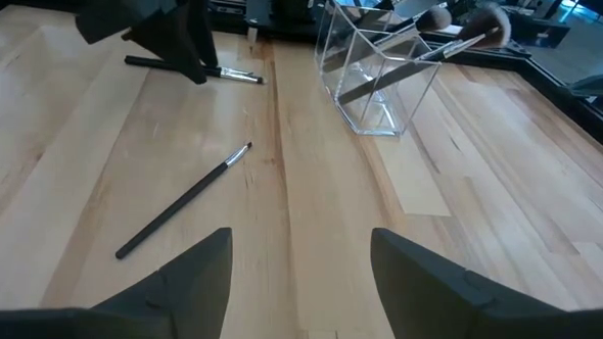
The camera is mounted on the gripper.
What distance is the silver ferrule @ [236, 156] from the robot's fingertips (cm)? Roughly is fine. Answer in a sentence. The separation between the fingertips and the silver ferrule @ [236, 156] measures 17 cm.
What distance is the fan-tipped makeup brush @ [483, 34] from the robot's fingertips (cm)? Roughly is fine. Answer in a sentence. The separation between the fingertips and the fan-tipped makeup brush @ [483, 34] measures 25 cm.
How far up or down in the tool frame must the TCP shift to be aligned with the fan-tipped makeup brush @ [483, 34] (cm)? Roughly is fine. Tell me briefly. It's 8 cm up.
